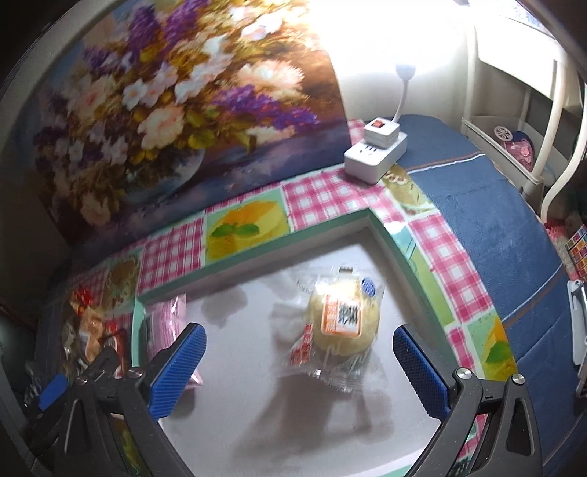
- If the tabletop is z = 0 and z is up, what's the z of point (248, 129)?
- Measured up from the tabletop, point (248, 129) is at 3.3 in.
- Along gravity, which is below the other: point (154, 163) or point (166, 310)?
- Of point (154, 163) and point (166, 310), point (166, 310) is lower.
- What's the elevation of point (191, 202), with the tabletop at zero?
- Relative to the tabletop, the height of point (191, 202) is 0.7 in.
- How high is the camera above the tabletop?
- The camera is 7.7 in above the tabletop.
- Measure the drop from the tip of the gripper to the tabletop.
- To bring its tips level with the tabletop, the hand must descend 2.8 in.
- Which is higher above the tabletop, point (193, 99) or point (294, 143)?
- The one that's higher is point (193, 99).
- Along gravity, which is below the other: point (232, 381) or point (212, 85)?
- Of point (232, 381) and point (212, 85), point (232, 381) is lower.
